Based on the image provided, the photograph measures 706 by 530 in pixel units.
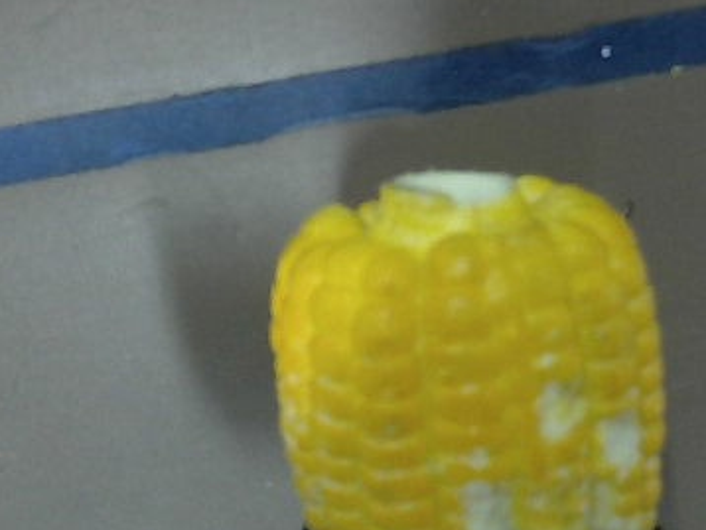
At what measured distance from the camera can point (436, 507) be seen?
11.0 cm

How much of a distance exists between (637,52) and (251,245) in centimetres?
7.8

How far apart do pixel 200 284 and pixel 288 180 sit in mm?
26

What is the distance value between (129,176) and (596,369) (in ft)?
0.31

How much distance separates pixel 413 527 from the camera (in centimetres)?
11.0

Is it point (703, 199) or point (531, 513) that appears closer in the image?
point (531, 513)

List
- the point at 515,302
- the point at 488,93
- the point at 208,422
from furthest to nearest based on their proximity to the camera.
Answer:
1. the point at 208,422
2. the point at 488,93
3. the point at 515,302

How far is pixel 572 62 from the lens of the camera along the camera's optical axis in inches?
6.26

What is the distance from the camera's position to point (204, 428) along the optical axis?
182 millimetres

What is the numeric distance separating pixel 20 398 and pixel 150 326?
2.9 centimetres

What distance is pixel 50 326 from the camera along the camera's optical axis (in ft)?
0.58

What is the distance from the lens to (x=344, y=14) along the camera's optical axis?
0.516ft

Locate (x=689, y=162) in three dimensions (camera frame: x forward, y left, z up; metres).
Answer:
(0.165, -0.062, 0.019)

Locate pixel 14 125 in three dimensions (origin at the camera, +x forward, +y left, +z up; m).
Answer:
(0.164, 0.060, 0.025)

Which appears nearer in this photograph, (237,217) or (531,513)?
(531,513)

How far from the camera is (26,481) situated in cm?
18.6

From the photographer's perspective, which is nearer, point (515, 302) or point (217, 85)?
point (515, 302)

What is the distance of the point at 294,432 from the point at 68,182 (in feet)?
0.25

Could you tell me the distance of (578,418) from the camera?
10.9cm

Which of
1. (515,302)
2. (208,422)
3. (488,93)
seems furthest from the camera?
(208,422)

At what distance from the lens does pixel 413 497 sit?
0.11 m

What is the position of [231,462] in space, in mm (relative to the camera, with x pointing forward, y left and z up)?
(184, 24, -39)

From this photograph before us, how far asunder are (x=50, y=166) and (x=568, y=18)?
9.6cm
